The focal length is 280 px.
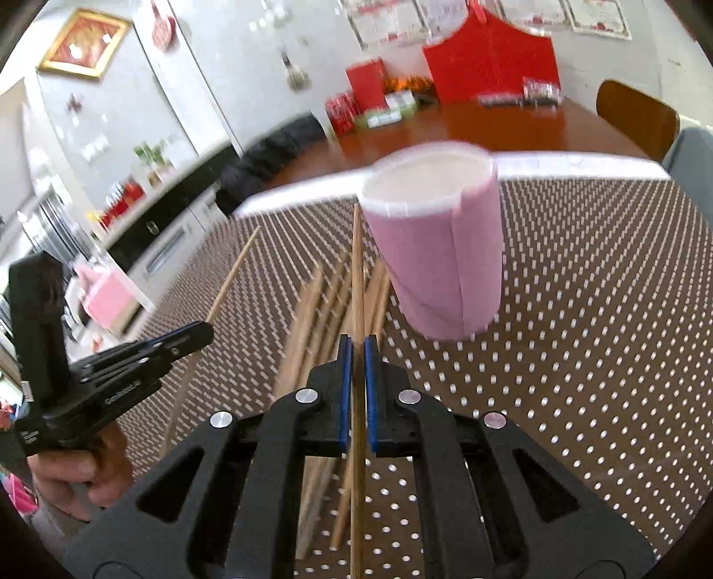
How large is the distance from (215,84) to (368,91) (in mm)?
882

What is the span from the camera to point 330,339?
22.1 centimetres

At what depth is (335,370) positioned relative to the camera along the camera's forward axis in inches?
3.59

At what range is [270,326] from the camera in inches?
10.38

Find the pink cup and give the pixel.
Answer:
(439, 250)

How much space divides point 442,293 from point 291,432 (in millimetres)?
118

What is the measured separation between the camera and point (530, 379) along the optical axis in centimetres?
13.9

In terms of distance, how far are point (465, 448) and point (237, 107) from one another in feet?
5.040

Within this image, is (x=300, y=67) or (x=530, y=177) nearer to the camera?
(x=530, y=177)

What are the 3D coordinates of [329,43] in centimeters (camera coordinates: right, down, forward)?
(-11.1, -91.1, 79.1)

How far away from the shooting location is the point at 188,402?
22.0 cm

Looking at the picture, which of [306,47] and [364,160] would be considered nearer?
[364,160]

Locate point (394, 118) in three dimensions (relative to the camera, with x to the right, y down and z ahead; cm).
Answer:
(10.1, -44.3, 68.3)

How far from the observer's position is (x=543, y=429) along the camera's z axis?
0.113 metres

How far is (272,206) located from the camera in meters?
0.496

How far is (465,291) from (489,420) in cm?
9.9

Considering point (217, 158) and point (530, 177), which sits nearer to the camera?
point (530, 177)

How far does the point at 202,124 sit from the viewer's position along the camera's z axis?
1.215 m
